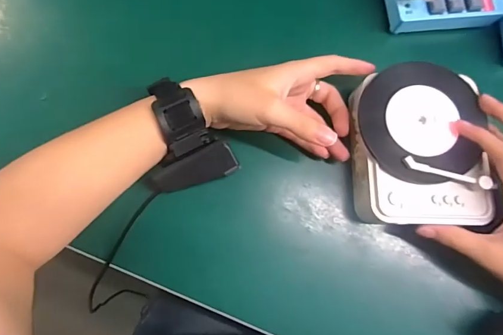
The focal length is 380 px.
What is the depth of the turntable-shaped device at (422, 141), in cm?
31.8
